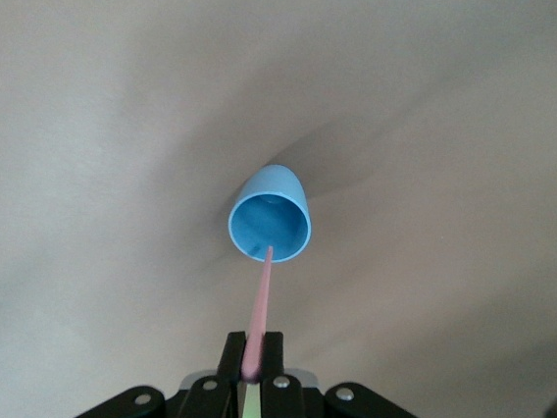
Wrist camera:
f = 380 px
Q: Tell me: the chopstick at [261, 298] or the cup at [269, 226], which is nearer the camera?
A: chopstick
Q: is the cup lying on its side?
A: yes, it is
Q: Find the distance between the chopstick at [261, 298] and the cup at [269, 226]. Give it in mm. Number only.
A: 200
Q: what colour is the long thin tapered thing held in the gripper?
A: pink
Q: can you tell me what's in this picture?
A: a black gripper is holding a pink tapered stick whose tip reaches the opening of a light blue cup on a plain pale surface.
